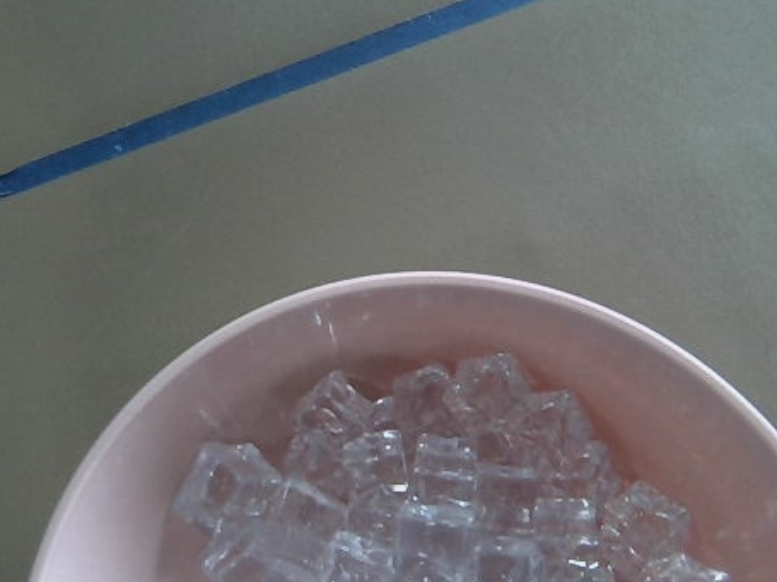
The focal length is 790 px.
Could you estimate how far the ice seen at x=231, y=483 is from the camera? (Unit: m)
0.25 metres
